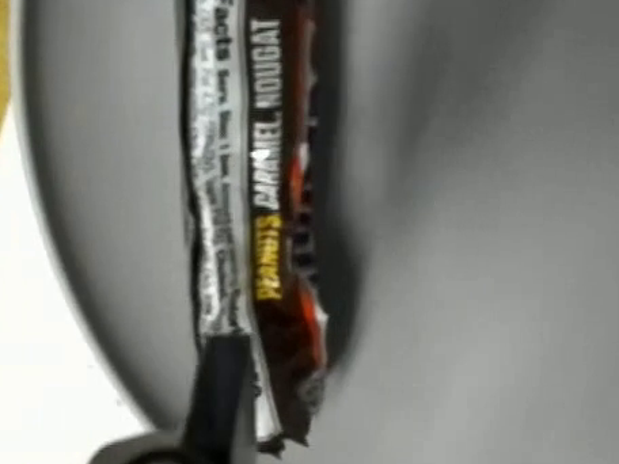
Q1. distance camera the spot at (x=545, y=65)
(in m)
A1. 0.208

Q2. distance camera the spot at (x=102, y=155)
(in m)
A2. 0.213

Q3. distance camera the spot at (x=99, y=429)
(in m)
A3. 0.249

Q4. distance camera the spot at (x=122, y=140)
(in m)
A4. 0.214

